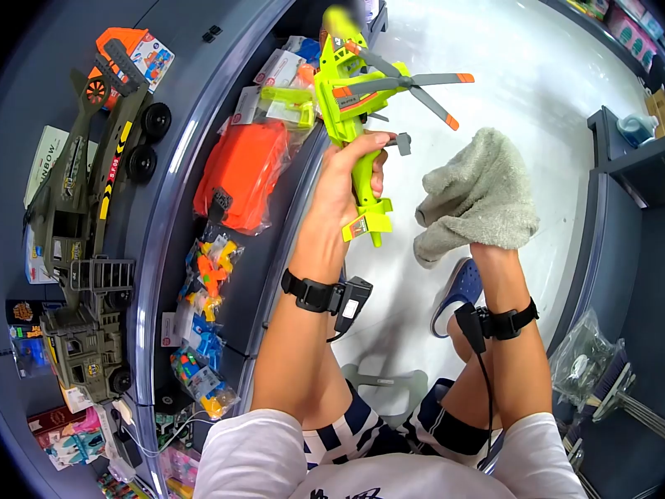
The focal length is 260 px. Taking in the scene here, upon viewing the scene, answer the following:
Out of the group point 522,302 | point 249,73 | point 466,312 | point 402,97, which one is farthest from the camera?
point 402,97

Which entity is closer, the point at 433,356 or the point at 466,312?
the point at 466,312

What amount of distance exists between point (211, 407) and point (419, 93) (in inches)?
41.38

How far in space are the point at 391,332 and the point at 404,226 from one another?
0.383 m

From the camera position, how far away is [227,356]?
82.9 centimetres

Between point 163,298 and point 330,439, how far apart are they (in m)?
0.746

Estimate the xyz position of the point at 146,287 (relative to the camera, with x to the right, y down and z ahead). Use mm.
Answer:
(-336, 65, 368)

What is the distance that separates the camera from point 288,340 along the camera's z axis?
0.951 ft

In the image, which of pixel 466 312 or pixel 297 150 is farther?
pixel 297 150

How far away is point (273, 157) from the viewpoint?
0.729 m

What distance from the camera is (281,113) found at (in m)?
0.728

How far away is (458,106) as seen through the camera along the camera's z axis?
846mm

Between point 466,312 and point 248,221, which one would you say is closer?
point 466,312

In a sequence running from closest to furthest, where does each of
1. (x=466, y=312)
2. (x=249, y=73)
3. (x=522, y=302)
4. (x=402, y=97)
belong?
(x=522, y=302) → (x=466, y=312) → (x=249, y=73) → (x=402, y=97)

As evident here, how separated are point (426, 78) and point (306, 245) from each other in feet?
0.706

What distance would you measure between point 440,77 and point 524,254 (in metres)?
0.951

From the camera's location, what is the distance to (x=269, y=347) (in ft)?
0.987

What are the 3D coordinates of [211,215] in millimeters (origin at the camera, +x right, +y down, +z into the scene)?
(-400, -114, 773)

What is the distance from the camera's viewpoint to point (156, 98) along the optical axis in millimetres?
377

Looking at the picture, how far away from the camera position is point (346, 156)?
24.7cm

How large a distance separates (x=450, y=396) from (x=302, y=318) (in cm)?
33.7

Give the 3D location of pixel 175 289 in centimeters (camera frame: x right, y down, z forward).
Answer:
(-59.2, 14.5, 81.8)

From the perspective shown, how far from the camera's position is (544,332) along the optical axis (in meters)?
0.759
